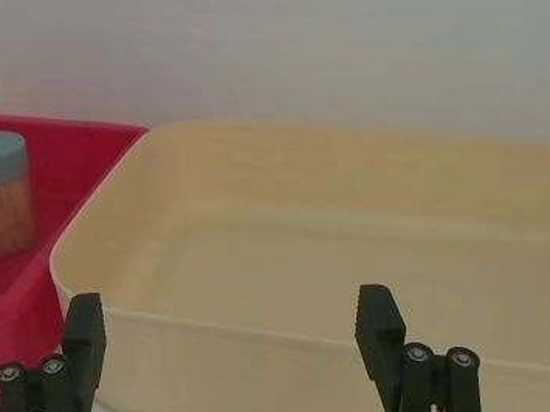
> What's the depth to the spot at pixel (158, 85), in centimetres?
52.3cm
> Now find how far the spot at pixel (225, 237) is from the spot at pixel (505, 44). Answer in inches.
10.3in
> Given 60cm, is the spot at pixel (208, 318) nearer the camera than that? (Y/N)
Y
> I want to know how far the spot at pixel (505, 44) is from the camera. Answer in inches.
19.0in
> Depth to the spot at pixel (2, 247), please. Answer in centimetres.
42.6cm
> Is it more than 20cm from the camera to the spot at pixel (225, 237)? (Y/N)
Y
